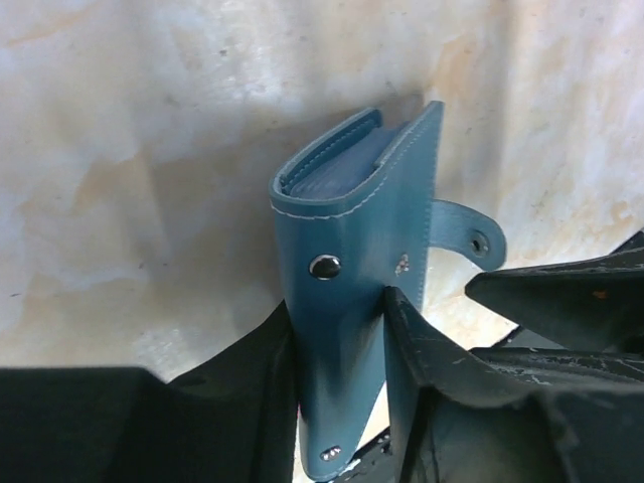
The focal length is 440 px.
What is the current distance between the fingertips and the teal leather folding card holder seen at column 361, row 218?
2.3 in
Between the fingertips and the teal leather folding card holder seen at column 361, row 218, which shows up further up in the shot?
the teal leather folding card holder seen at column 361, row 218
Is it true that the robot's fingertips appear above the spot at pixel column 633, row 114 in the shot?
no
